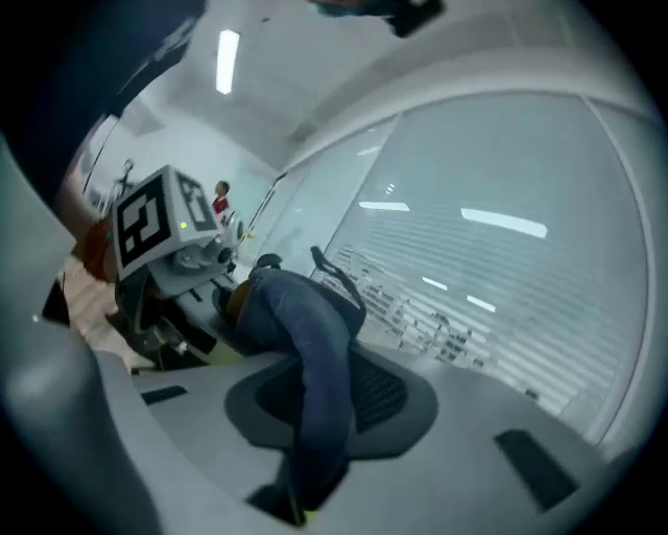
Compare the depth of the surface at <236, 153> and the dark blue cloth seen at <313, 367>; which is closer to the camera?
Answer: The dark blue cloth seen at <313, 367>
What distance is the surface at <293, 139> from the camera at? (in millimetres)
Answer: 2892 mm
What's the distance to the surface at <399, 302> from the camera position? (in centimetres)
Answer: 43.1 cm
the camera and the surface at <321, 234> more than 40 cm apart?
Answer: Yes
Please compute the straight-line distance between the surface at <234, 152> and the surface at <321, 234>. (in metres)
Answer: 3.335 m
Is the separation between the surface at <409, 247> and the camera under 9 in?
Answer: No
